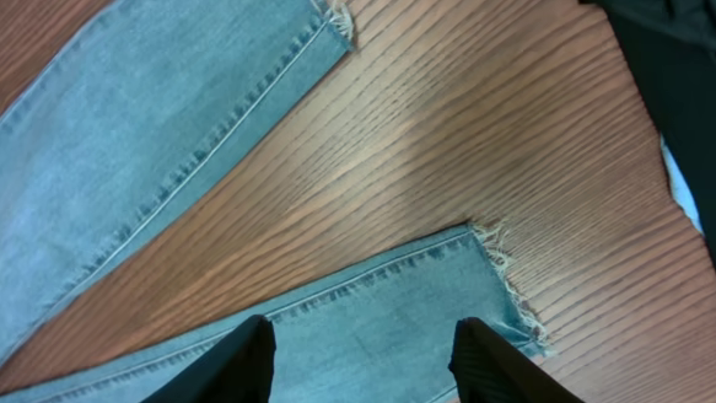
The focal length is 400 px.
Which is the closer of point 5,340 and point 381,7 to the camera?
point 381,7

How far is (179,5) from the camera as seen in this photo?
28.2cm

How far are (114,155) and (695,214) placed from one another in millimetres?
436

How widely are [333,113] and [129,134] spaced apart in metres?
0.166

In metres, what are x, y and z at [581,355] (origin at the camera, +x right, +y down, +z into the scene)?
(0.180, 0.124, 0.318)

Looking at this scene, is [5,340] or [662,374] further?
[5,340]

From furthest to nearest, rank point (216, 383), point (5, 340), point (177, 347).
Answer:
point (5, 340) → point (177, 347) → point (216, 383)

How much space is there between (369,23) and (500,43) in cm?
8.9

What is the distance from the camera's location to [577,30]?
9.97 inches

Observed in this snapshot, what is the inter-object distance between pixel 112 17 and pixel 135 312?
0.249m

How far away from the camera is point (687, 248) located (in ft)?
0.929

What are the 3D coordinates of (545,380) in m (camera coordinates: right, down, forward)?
(0.030, 0.029, 0.064)

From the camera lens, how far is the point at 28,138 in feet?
1.080

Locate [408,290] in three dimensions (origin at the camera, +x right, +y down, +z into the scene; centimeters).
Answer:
(4.1, 7.1, 32.2)

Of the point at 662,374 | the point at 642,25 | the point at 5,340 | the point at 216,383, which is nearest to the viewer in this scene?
the point at 216,383

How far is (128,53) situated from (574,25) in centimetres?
31.7

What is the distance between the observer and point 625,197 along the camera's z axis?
0.915 ft

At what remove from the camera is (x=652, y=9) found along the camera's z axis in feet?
0.753

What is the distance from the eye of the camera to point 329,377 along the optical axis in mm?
357

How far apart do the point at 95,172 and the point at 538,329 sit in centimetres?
38.3

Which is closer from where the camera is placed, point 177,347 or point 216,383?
point 216,383

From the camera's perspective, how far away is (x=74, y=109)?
0.316 metres

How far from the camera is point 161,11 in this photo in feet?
0.937
